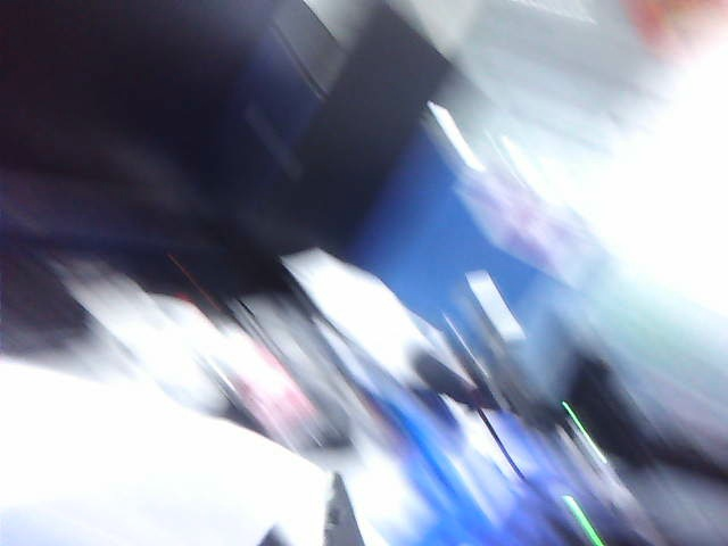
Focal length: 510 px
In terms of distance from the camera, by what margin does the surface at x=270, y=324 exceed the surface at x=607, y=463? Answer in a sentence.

The distance from the camera to the surface at x=270, y=324 exceeds that to the surface at x=607, y=463 by 353 millimetres.

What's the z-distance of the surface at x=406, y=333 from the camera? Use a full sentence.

The distance from the camera to the surface at x=406, y=333 comes out to 828 millimetres.

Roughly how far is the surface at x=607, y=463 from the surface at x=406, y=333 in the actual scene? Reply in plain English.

Straight-line distance, the surface at x=607, y=463 to the surface at x=406, y=333: 389 millimetres.

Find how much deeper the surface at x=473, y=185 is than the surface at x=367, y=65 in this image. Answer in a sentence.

The depth gap between the surface at x=367, y=65 and the farther surface at x=473, y=185 is 142 millimetres.

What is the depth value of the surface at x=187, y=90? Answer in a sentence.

The camera sees the surface at x=187, y=90 at a depth of 606 millimetres.

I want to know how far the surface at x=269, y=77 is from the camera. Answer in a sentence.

The surface at x=269, y=77 appears at a camera distance of 680 millimetres.

